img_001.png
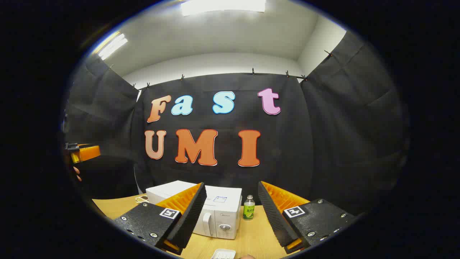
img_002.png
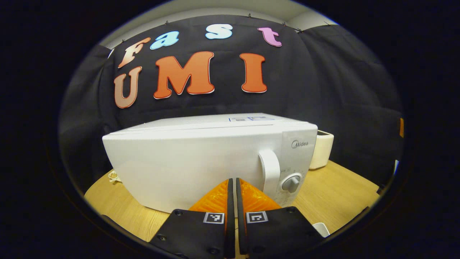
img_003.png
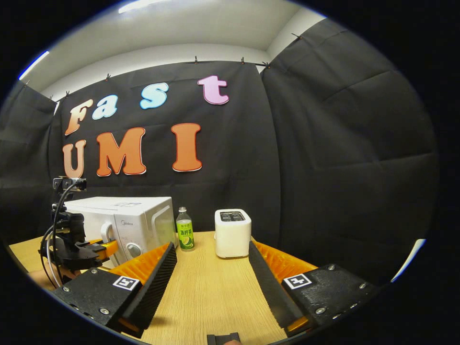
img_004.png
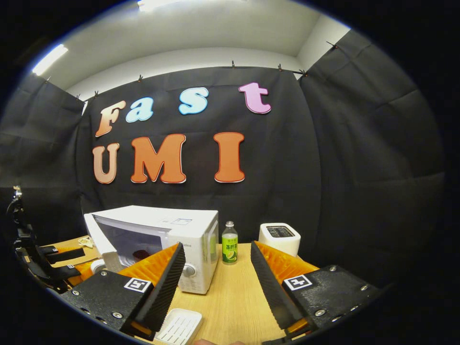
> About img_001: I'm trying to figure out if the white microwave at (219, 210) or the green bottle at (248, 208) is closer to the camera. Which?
white microwave
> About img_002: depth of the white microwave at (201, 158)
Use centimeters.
14.0
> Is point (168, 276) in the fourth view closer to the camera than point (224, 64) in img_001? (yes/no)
yes
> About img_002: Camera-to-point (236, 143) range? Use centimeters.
14.0
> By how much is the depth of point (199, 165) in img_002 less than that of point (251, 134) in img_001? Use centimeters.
68.5
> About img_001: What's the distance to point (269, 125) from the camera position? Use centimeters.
83.1
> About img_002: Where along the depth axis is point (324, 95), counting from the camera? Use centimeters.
58.6
